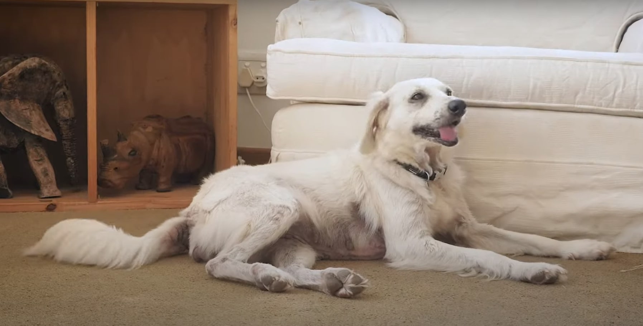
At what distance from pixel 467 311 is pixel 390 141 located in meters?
0.56

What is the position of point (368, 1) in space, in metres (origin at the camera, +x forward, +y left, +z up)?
(2.74, -0.20, 0.68)

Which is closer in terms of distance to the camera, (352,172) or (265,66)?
(352,172)

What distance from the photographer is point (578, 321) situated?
4.07 feet

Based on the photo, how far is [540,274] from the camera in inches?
57.2

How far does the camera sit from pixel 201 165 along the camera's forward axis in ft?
9.02

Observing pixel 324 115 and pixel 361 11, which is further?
pixel 361 11

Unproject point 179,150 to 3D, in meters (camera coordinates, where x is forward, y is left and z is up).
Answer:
(2.66, 0.58, 0.05)

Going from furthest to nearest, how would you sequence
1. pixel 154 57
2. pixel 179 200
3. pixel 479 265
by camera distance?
pixel 154 57, pixel 179 200, pixel 479 265

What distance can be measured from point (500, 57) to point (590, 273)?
650 millimetres

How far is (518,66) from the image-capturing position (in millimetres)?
1844

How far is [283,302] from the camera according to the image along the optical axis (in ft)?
4.40

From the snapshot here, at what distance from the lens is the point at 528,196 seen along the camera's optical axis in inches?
73.2

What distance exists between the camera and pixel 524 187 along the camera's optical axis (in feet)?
6.08

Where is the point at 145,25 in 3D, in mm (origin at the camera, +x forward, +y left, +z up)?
(2895, 785, 611)

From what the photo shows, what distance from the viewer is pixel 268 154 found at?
3.08m

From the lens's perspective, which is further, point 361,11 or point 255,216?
point 361,11

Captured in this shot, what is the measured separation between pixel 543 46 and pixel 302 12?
3.37 ft

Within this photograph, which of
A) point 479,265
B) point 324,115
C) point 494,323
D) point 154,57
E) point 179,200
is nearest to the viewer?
point 494,323

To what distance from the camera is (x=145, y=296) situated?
1384mm

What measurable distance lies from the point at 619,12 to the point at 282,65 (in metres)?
1.52

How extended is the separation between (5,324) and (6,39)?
1.86m

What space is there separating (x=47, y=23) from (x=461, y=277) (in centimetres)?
210
